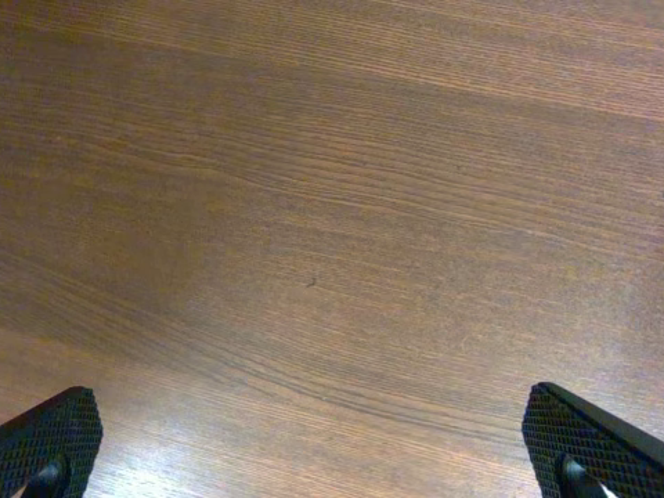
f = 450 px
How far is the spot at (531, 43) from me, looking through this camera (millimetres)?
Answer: 355 millimetres
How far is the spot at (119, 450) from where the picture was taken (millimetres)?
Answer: 386 millimetres
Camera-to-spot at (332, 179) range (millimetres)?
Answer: 371 millimetres
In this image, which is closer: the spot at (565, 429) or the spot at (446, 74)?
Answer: the spot at (565, 429)
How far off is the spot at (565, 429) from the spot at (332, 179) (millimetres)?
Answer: 305 millimetres
